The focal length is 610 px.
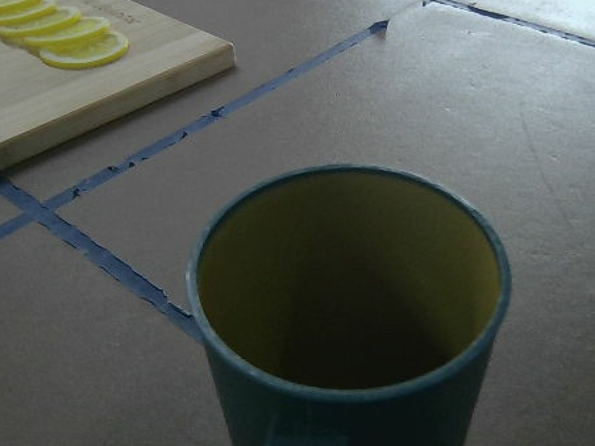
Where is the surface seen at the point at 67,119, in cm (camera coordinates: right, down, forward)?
(-13.7, -6.2, 37.7)

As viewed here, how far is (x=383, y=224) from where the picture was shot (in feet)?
0.63

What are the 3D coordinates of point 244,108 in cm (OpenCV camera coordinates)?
(-3.5, -7.6, 40.9)

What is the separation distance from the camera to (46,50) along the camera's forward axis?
1.423 feet

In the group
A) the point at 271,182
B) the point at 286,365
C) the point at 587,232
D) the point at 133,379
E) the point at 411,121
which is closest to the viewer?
the point at 271,182

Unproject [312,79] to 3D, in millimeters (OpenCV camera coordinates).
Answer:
(11, -103, 438)

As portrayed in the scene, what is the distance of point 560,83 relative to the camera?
0.42 meters

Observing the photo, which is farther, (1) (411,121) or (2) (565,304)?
(1) (411,121)

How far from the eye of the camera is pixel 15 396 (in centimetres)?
24.7

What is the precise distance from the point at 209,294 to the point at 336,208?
0.05m

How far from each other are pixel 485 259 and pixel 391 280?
45mm

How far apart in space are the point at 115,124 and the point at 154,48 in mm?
79

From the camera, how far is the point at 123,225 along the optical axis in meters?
0.32

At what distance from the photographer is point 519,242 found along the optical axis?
302 mm

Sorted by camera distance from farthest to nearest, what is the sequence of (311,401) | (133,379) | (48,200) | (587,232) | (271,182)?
(48,200)
(587,232)
(133,379)
(271,182)
(311,401)

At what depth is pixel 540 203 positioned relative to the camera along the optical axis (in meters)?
0.33

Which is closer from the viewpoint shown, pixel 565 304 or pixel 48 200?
pixel 565 304

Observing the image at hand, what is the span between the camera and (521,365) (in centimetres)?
24.6

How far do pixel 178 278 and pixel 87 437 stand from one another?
8.3 centimetres

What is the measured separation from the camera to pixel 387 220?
19.2 centimetres

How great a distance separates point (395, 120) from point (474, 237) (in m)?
0.23

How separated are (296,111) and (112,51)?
0.14 metres

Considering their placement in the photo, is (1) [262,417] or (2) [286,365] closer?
(1) [262,417]
